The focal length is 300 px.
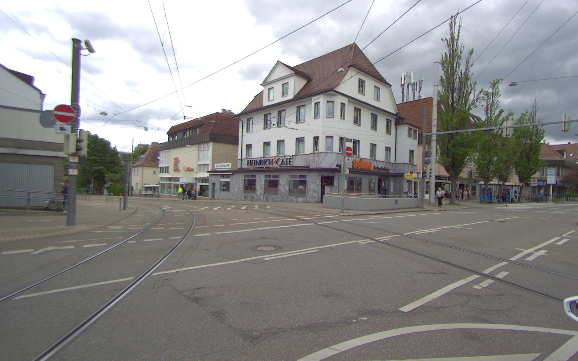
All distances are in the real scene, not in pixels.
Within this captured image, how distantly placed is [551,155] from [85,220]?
8146 centimetres

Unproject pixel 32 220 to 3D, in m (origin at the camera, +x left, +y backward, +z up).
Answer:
(8.71, -9.98, -1.22)

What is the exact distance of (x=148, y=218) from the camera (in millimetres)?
11893

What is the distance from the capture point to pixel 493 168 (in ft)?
114

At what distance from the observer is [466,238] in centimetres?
838

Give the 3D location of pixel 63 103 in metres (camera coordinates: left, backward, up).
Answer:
(7.50, -9.75, 2.50)

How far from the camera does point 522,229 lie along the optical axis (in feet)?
33.9

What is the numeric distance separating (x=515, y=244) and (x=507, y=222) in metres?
5.65

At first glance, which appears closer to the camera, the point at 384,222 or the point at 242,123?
the point at 384,222

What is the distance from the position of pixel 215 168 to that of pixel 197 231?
31.2 m

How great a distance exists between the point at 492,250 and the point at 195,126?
5078cm

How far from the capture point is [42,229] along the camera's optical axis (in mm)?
8621

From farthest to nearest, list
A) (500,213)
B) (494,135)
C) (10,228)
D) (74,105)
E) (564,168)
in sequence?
1. (564,168)
2. (494,135)
3. (500,213)
4. (74,105)
5. (10,228)

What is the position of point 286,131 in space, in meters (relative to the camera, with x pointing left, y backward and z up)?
(0.50, -29.81, 4.99)

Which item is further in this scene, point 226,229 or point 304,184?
point 304,184

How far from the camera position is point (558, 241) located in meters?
8.08

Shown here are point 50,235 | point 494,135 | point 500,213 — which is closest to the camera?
point 50,235

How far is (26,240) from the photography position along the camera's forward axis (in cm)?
691

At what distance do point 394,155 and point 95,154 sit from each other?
7687cm

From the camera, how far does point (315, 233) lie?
8840 mm

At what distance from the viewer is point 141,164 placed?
64059mm

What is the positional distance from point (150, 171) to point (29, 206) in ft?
180

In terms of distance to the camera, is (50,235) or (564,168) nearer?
(50,235)
